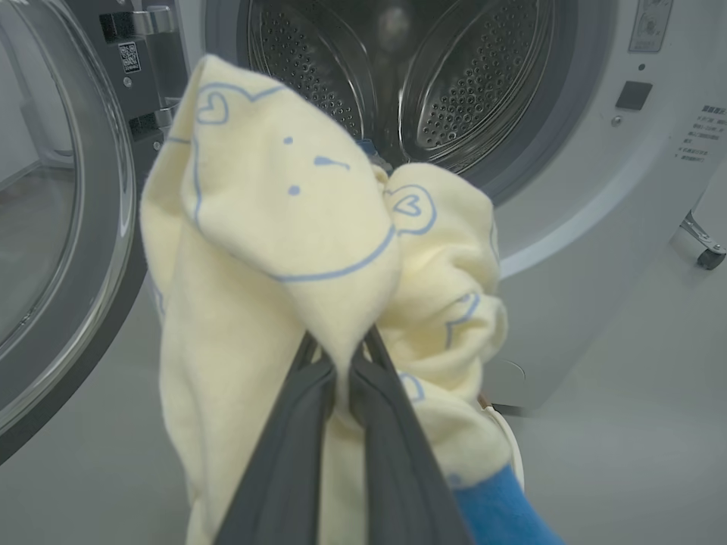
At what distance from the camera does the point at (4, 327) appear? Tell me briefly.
9.7 inches, roughly.
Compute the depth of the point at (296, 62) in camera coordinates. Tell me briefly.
I'd estimate 15.9 inches.
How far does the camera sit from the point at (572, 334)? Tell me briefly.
Approximately 19.2 inches.
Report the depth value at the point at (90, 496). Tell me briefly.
18.1 inches or so.
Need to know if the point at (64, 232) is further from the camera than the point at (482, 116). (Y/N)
N
